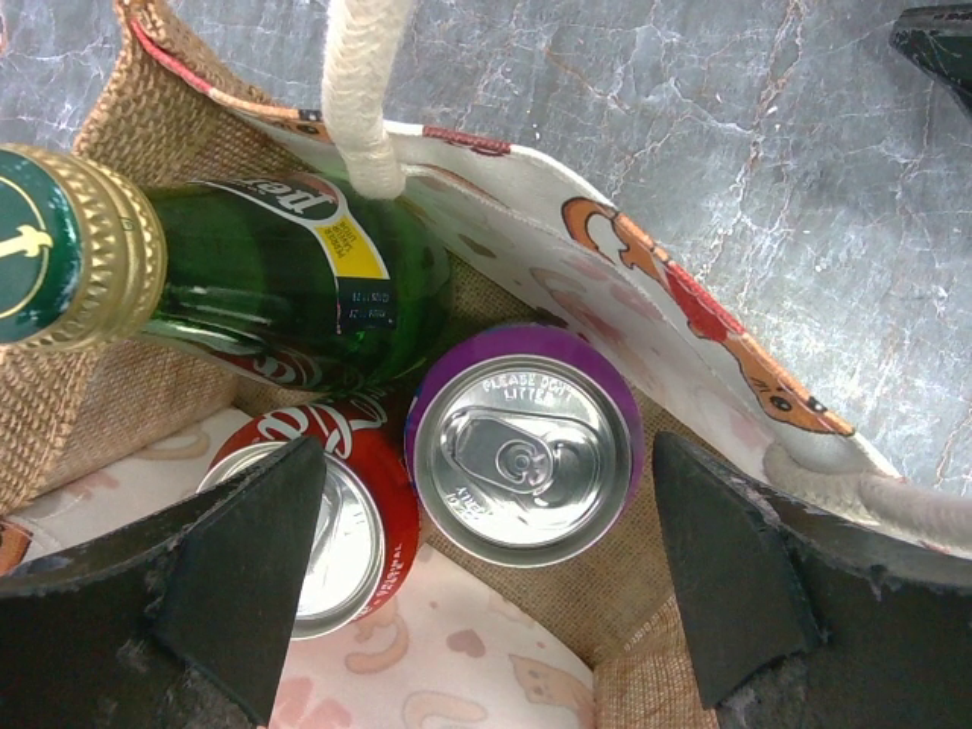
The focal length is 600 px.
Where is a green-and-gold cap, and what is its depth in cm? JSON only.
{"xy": [82, 243], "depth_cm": 7.8}
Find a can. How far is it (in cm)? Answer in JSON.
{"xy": [524, 444], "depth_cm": 14.4}
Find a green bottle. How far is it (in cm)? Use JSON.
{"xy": [292, 280], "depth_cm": 12.8}
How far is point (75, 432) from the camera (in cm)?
14.9
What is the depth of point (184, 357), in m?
0.191
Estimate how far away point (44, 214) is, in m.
0.076
